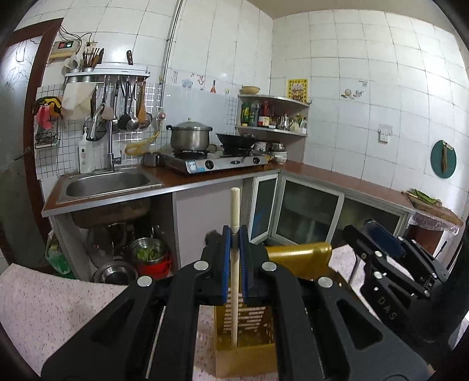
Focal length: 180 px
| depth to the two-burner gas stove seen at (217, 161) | 103 cm |
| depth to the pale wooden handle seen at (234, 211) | 13 cm |
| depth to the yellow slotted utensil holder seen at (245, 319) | 19 cm |
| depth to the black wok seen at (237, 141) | 129 cm |
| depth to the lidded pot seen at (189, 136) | 100 cm |
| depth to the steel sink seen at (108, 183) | 82 cm |
